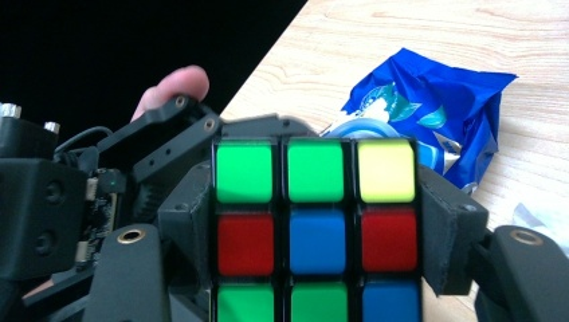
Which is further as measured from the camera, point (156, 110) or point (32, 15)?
point (32, 15)

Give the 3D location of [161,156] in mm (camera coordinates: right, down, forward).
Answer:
(-55, -2, 132)

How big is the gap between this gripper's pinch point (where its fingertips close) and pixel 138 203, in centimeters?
7.9

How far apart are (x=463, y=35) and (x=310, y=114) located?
156 millimetres

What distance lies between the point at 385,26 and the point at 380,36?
16 millimetres

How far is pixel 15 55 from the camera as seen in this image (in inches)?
27.98

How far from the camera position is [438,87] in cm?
20.6

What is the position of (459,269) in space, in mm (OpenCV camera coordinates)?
(42, 26, 69)

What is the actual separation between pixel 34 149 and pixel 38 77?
0.842 metres

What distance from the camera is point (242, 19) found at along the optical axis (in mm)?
958

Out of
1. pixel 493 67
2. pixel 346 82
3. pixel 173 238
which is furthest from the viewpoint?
pixel 346 82

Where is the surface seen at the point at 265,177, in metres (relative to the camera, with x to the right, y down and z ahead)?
(-0.005, 0.005, 0.078)

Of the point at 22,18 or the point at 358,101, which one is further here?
the point at 22,18

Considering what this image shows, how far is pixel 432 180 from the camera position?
8.4cm

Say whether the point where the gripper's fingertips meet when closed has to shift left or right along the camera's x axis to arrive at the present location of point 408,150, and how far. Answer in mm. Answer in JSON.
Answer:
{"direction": "right", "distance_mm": 26}

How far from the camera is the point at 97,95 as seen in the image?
2.643 ft

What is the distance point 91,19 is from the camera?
2.534ft

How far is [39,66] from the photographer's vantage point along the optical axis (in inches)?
28.87

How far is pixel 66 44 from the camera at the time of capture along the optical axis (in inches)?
29.65

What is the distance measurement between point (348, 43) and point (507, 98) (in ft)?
0.626

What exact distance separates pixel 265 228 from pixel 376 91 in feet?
0.641

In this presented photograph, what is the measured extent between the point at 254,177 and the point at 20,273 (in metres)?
0.094

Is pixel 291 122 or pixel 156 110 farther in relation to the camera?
pixel 156 110

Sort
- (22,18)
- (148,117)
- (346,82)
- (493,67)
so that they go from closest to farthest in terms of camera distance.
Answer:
(148,117), (493,67), (346,82), (22,18)

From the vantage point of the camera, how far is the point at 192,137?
128mm

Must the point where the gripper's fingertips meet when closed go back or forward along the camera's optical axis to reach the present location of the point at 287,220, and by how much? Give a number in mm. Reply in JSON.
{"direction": "back", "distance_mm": 34}

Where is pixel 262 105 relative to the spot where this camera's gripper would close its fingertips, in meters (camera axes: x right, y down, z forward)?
(-0.038, -0.082, 0.284)
